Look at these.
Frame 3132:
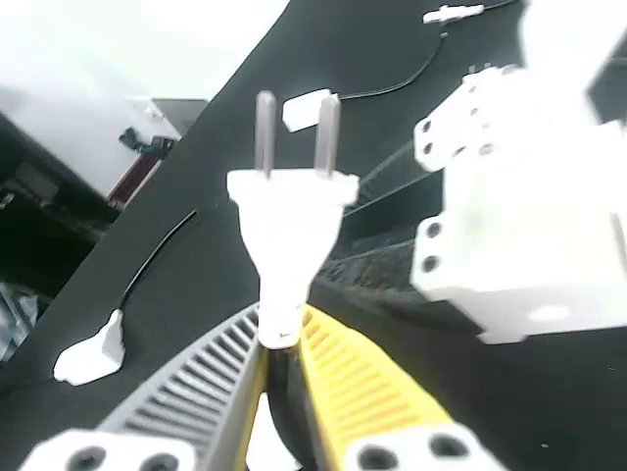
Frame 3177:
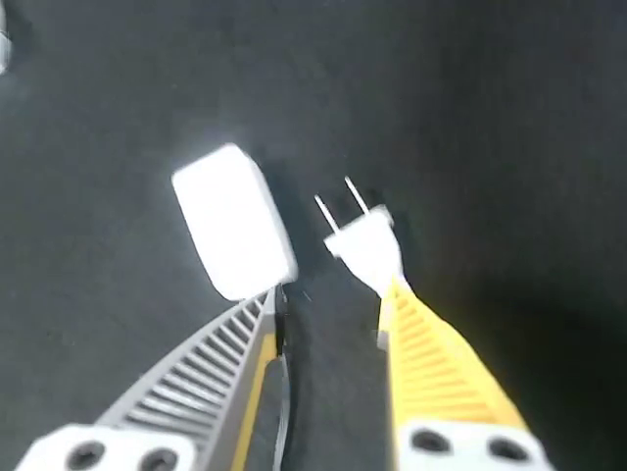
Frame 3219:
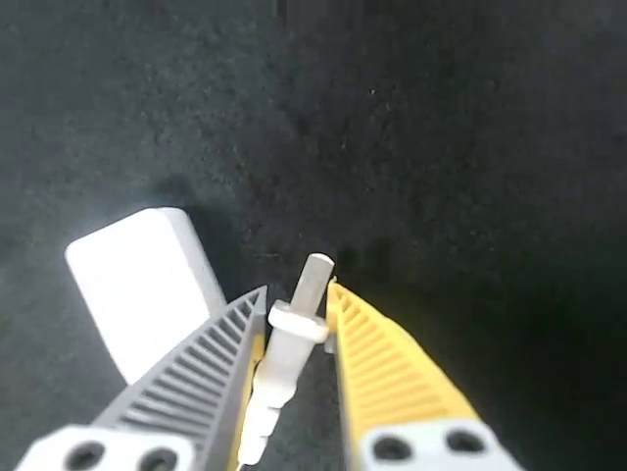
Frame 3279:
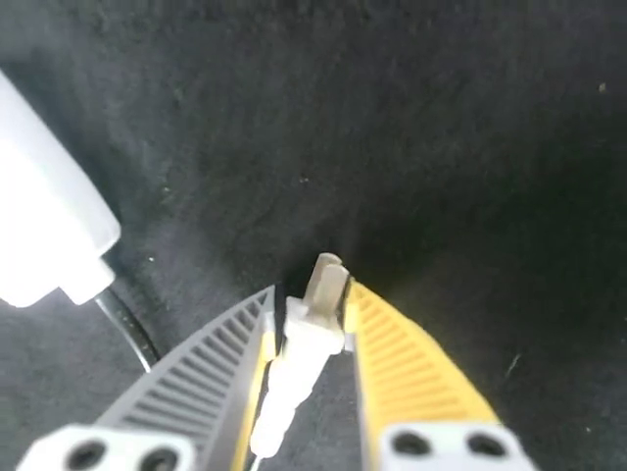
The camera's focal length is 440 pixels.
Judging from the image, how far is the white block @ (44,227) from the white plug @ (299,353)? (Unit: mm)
70 millimetres
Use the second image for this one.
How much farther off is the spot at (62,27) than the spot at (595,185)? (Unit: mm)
82 millimetres
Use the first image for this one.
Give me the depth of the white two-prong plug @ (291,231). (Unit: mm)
112 millimetres
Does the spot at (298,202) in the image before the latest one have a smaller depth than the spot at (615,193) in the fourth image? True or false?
false
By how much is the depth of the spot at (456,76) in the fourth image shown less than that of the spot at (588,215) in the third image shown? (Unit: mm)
24 millimetres
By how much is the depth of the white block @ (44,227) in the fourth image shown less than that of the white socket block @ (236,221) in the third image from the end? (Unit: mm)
56 millimetres
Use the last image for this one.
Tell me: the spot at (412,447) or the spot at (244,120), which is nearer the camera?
the spot at (412,447)
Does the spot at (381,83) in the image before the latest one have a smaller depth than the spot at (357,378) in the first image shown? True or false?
false
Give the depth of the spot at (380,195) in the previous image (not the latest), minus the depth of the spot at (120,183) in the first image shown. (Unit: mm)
-1677 millimetres
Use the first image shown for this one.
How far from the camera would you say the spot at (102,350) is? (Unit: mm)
371 millimetres
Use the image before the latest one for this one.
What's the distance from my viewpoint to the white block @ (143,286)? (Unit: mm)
126 millimetres
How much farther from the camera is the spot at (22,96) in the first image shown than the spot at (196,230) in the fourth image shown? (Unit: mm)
1371 millimetres
